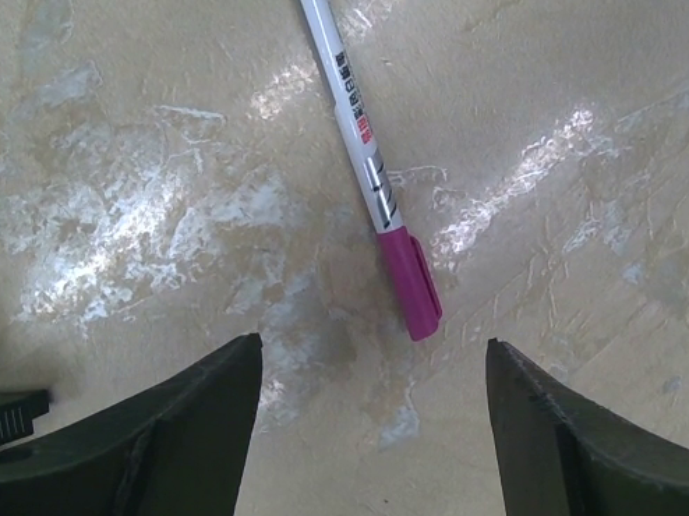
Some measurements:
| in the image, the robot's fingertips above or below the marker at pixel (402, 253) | below |
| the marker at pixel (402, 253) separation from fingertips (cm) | 5.2 |
